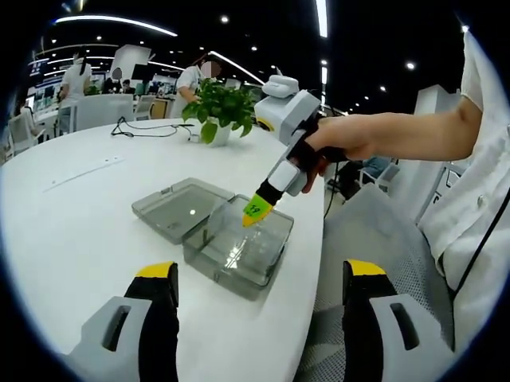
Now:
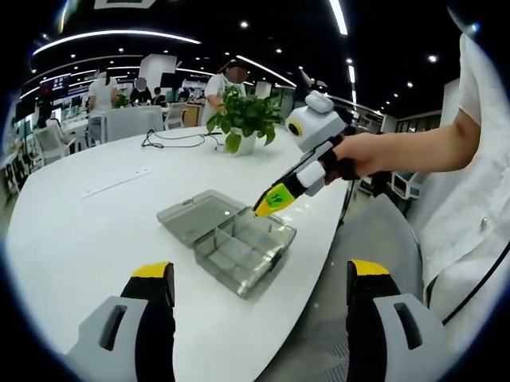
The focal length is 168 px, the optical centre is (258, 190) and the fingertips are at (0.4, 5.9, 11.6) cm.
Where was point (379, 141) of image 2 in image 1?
[372, 122]
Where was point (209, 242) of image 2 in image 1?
[198, 235]
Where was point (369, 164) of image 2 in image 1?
[360, 151]
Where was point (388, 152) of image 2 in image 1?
[382, 137]
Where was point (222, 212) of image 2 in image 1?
[207, 201]
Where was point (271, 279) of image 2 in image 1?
[274, 275]
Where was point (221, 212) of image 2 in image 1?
[205, 201]
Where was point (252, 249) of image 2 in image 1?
[246, 242]
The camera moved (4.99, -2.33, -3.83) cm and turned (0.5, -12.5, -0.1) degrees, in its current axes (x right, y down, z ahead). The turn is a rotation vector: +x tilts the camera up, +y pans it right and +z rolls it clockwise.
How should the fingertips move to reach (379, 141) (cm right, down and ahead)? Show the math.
Same point in image 1: (372, 122)
Lens distortion: too large to triangulate
Depth ≈ 19.0 cm
Right of the camera ≈ 17.6 cm
Down from the camera ≈ -7.2 cm
From the fingertips = (right, down, depth) - fingertips = (17.6, -7.2, 19.0) - (0.4, 5.9, 11.6) = (17.2, -13.1, 7.4) cm
Between the fingers? no
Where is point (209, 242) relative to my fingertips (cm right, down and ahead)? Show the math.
Same point in image 1: (198, 235)
Lens distortion: small
Corrected for the turn = (198, 235) rotated by (-0.5, 12.5, 0.1) degrees = (237, 234)
Parallax in x = 237 - 209 = 28 px
Pixels from centre = 237 - 258 = -21 px
Depth = (focal length × move right - pixels from centre × move ahead) / parallax = (168 × 4.99 - (-21) × (-3.83)) / 28 = (838.32 - 80.43) / 28 = 757.89 / 28 = 27.1 cm
Right of the camera ≈ -8.5 cm
Down from the camera ≈ 8.9 cm
From the fingertips = (right, down, depth) - fingertips = (-8.5, 8.9, 27.1) - (0.4, 5.9, 11.6) = (-8.9, 3.0, 15.5) cm
Between the fingers? no
